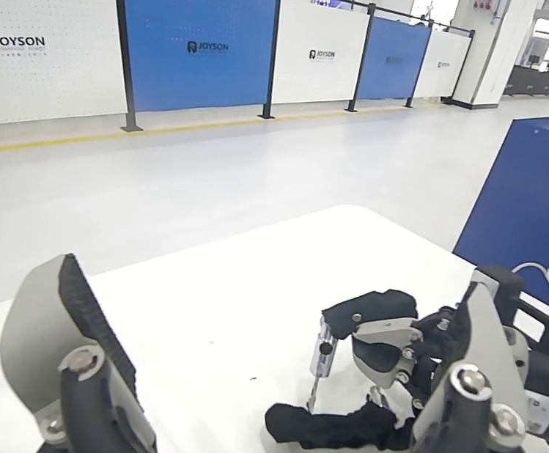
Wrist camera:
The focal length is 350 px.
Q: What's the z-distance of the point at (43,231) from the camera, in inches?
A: 65.2in.
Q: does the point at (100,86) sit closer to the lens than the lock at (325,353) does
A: No
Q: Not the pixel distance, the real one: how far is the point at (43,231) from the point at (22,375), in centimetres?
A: About 188.0cm, straight-line.
